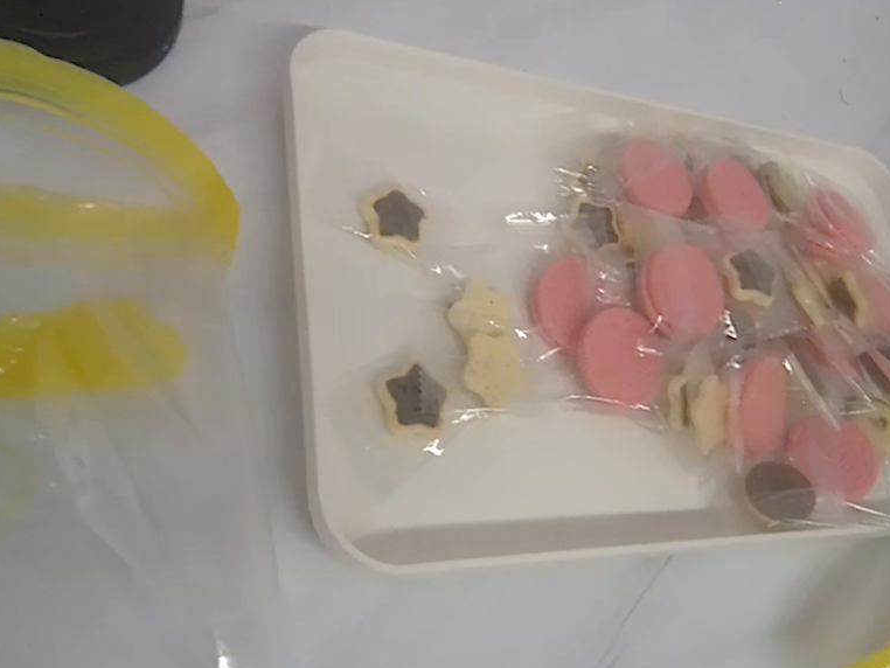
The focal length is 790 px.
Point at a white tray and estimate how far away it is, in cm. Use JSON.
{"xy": [333, 181], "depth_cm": 33.4}
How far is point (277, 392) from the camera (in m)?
0.29
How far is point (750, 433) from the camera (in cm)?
35.2
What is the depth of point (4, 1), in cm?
29.4
